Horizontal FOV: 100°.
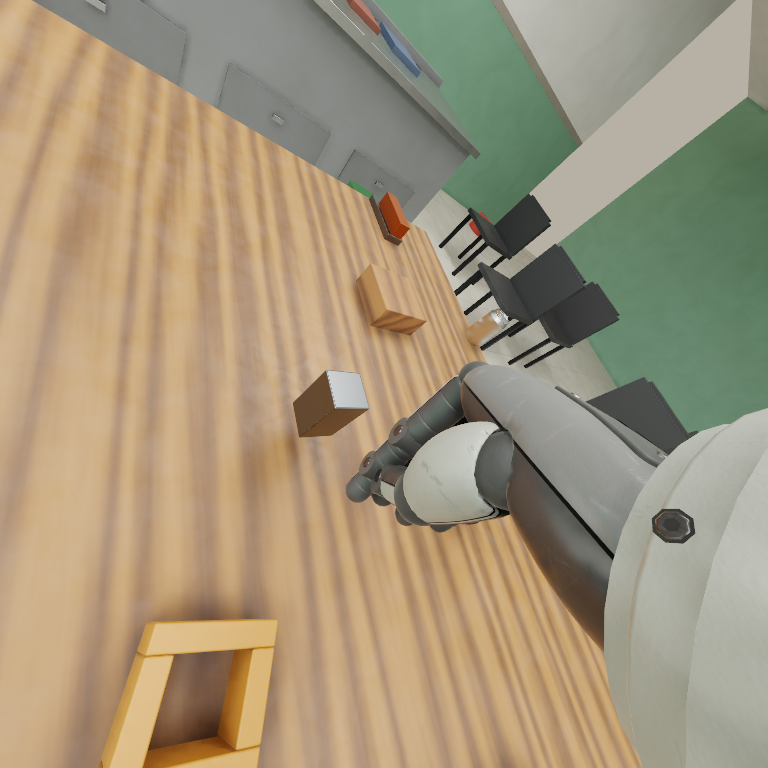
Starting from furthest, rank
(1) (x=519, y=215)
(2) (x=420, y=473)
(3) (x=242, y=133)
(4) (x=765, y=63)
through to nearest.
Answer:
(4) (x=765, y=63)
(1) (x=519, y=215)
(3) (x=242, y=133)
(2) (x=420, y=473)

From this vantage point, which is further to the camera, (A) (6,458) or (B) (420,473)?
(A) (6,458)

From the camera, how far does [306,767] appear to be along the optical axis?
0.977ft

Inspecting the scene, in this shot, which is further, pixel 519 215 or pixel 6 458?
pixel 519 215

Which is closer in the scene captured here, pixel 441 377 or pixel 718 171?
pixel 441 377

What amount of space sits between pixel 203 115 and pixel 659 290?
24.154 ft

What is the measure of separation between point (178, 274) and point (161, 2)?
2064 millimetres

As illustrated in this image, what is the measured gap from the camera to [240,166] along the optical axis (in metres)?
0.673

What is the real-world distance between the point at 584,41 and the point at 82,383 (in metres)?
5.642

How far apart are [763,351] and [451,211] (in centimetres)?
510.2

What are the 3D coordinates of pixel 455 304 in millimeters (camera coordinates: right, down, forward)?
(237, -263, 1053)

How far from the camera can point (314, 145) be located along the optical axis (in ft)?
7.187

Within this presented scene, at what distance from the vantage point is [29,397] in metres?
0.299

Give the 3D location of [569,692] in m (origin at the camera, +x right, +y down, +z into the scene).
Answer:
(0.322, 0.535, 0.552)

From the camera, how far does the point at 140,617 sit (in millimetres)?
277

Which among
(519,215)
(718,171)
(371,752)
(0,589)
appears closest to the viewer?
(0,589)

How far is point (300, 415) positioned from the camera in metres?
0.404

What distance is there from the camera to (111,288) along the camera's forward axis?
1.284ft

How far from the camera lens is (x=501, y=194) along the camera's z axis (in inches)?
202.31

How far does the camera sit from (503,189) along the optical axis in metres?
5.062

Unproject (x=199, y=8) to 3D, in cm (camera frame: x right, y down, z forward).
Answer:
(-89.0, -181.1, 153.5)

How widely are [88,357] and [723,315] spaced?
7507 mm

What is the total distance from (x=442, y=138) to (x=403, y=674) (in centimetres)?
301.9
